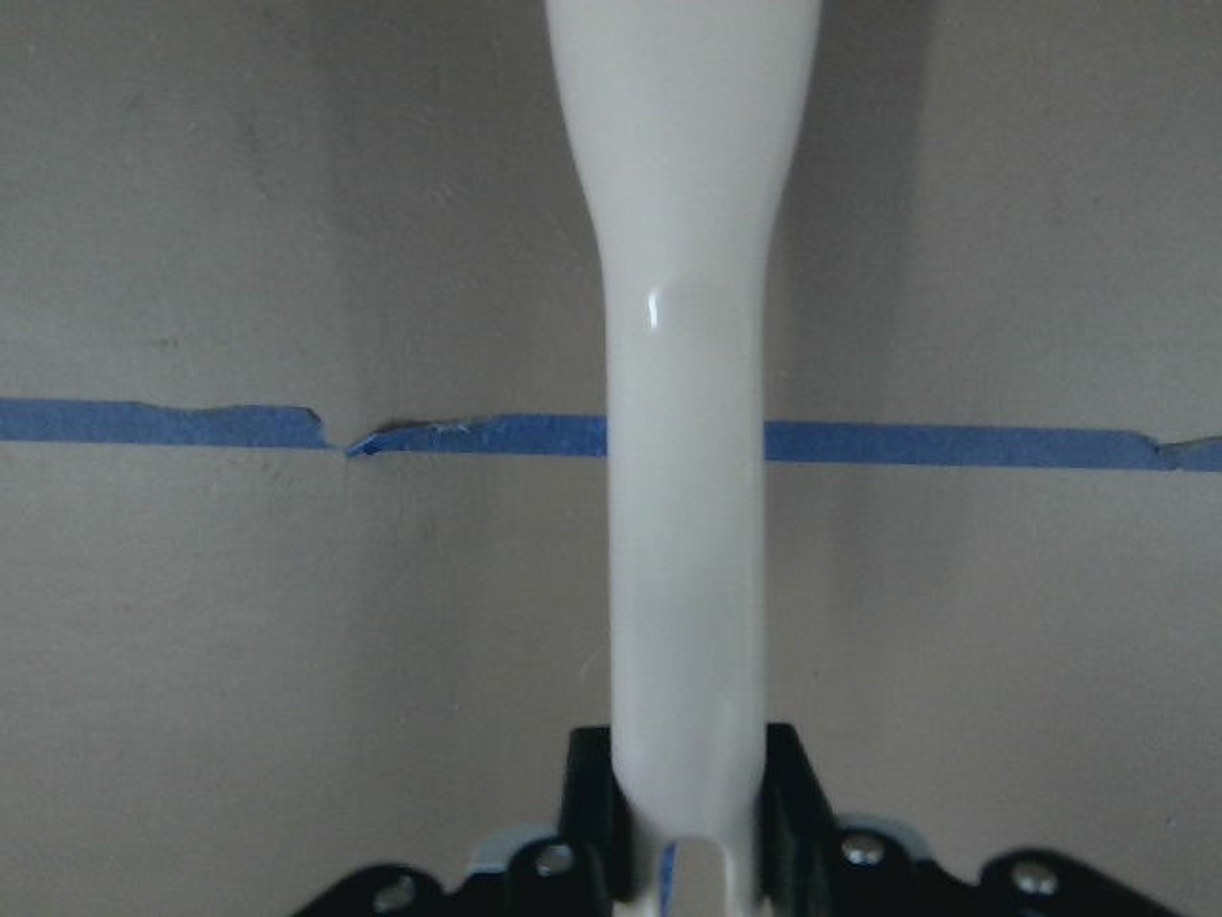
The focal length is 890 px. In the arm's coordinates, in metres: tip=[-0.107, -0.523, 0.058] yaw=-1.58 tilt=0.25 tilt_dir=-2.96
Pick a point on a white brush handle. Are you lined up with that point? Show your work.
White brush handle: at (680, 90)
Spot straight below the gripper: (680, 780)
Offset right in the image ≈ 0.001 m
Offset up in the image ≈ 0.116 m
Image right, in the arm's axes = (cos(yaw), sin(yaw)) = (cos(-1.58), sin(-1.58)) = (-0.009, -1.000)
Image up, in the arm's axes = (-sin(yaw), cos(yaw)) = (1.000, -0.009)
Move = offset right × image right + offset up × image up = 0.001 × (-0.009, -1.000) + 0.116 × (1.000, -0.009) = (0.116, -0.002) m
Target = tip + move = (-0.107, -0.523) + (0.116, -0.002) = (0.009, -0.525) m
Distance to move = √(0.116² + (-0.002)²) = 0.116 m
Lined up (within 0.02 m)? 0.116 ≥ 0.02, so no
